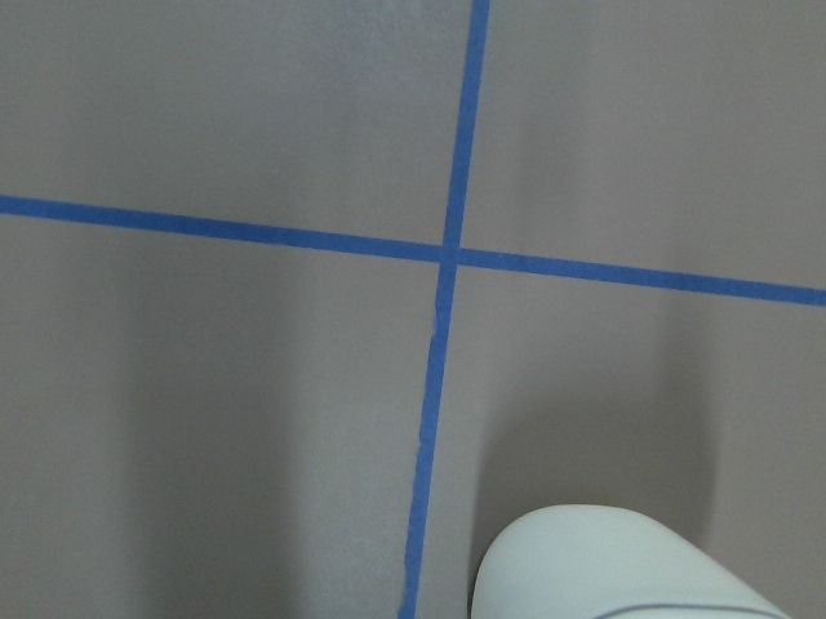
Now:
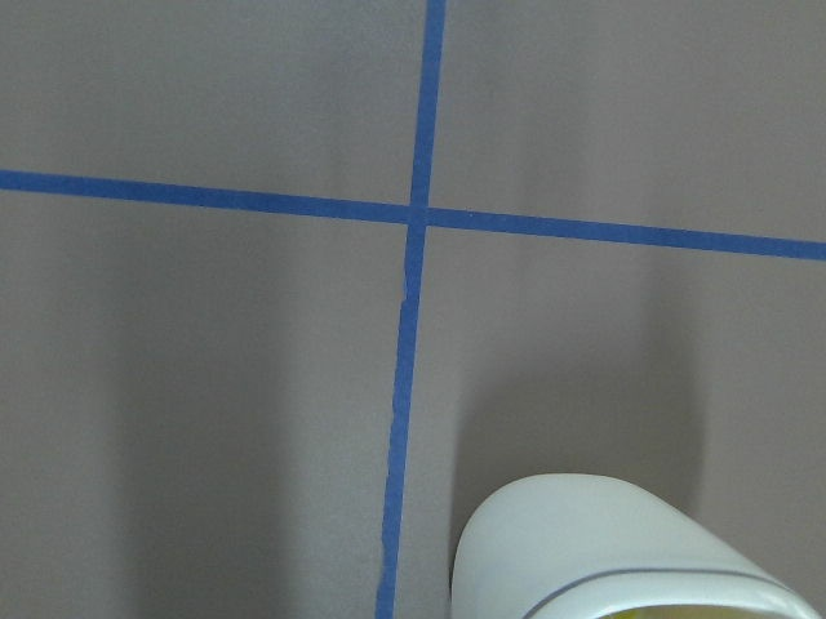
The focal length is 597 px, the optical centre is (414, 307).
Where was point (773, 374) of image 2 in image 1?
[783, 415]
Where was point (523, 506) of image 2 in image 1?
[544, 537]
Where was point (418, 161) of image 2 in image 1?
[452, 204]
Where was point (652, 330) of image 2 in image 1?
[669, 370]
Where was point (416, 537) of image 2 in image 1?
[437, 561]
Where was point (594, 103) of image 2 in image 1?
[620, 154]
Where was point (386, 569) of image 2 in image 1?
[408, 591]
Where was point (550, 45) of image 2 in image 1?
[580, 98]
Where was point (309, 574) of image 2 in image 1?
[334, 594]
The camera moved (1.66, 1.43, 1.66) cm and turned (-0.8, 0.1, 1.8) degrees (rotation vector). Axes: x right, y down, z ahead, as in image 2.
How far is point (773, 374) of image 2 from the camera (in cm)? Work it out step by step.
Same point in image 1: (783, 415)
Lens distortion: small
With the camera's turn undone = (783, 415) rotated by (0.8, -0.1, -1.8) degrees = (784, 395)
Shift in y = 395 - 374 = 21 px
Pixels from centre = 395 - 307 = 88 px
Depth = (focal length * move down - pixels from centre * move ahead) / shift = (597 * 1.43 - 88 * 1.66) / 21 = (853.71 - 146.08) / 21 = 707.63 / 21 = 33.7 cm
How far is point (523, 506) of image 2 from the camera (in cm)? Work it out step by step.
Same point in image 1: (544, 537)
Lens distortion: small
With the camera's turn undone = (544, 537) rotated by (0.8, -0.1, -1.8) degrees = (549, 523)
Shift in x = 549 - 523 = 26 px
Pixels from centre = 549 - 414 = 135 px
Depth = (focal length * move right - pixels from centre * move ahead) / shift = (597 * 1.66 - 135 * 1.66) / 26 = (991.02 - 224.1) / 26 = 766.92 / 26 = 29.5 cm
